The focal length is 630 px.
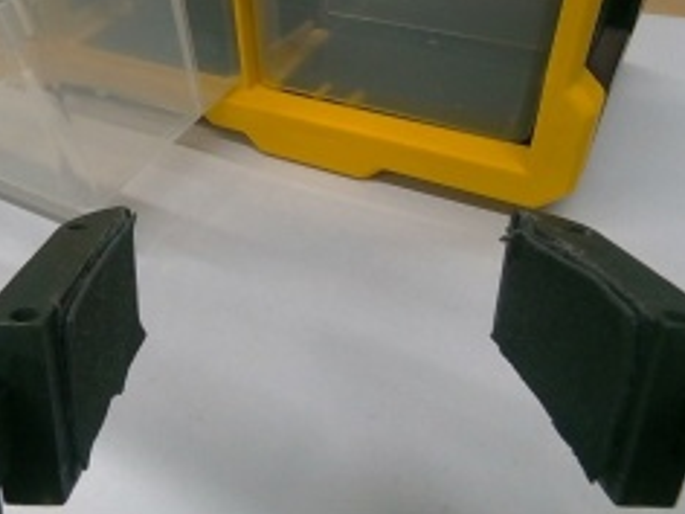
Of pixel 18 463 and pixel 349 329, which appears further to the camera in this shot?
pixel 349 329

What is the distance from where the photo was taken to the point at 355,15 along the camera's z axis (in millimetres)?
229

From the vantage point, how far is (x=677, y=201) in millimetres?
252

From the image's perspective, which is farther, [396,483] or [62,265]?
[396,483]

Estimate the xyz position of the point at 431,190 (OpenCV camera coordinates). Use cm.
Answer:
(3.4, -2.7, 25.7)

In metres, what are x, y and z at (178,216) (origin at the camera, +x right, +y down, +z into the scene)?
(-0.066, -0.016, 0.247)

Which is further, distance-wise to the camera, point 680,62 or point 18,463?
point 680,62

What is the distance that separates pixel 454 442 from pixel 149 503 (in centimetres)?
8.4

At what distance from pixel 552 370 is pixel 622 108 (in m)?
0.239

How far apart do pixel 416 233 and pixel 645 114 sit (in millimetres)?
131

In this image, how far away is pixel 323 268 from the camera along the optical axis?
0.742 ft

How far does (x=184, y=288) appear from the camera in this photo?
0.719 feet

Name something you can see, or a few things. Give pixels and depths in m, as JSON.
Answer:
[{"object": "pulled-out drawer", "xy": [1, 65], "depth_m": 0.174}]

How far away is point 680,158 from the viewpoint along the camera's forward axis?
27.1cm

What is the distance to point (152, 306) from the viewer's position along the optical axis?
21.3 centimetres

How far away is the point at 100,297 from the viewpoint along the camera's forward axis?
0.271ft

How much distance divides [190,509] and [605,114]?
24.1cm

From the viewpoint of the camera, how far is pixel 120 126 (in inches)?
8.33
